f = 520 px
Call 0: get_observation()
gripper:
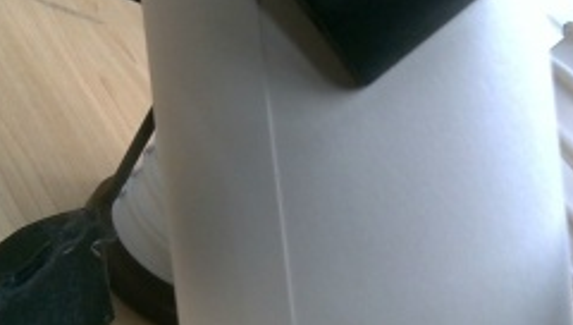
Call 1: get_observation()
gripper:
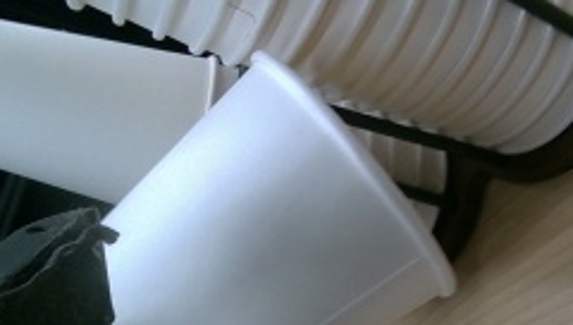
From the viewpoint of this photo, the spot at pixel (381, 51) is 174 millimetres away.
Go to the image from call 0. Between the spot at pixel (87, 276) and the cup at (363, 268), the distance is 40 millimetres.
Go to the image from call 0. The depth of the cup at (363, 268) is 72 millimetres.
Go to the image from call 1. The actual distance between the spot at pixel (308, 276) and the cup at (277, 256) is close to 9 millimetres.
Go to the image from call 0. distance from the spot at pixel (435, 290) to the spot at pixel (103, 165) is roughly 275 millimetres
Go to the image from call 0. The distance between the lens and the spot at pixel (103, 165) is 315 millimetres.
